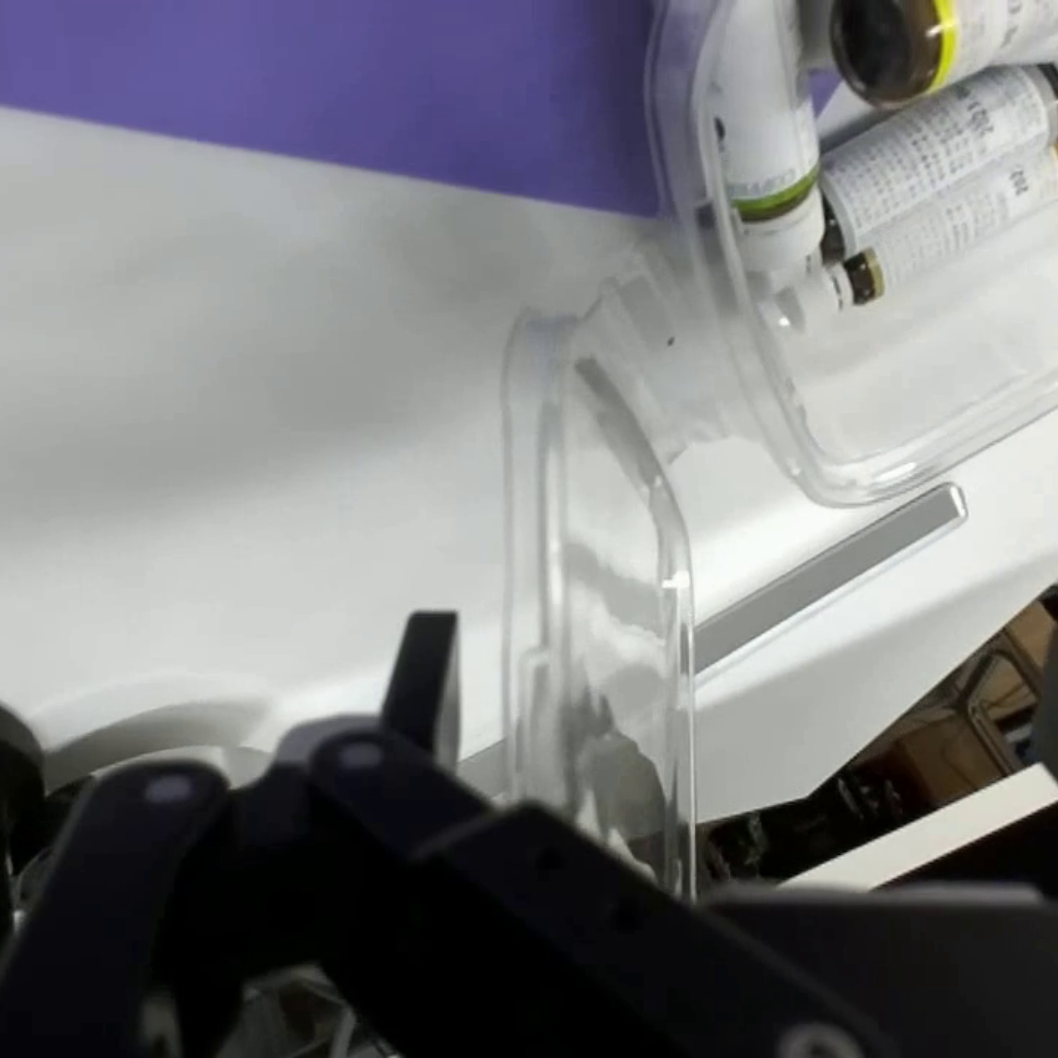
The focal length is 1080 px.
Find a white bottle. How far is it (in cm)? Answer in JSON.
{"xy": [761, 90], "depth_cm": 20.0}
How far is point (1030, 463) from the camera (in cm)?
46.0
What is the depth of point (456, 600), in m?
0.366
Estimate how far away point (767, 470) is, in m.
0.378
